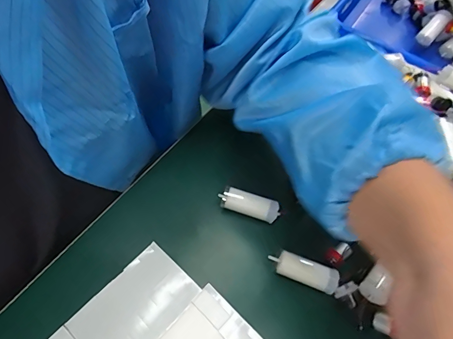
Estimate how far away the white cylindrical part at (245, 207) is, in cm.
34.9
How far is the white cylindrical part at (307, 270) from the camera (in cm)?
31.7
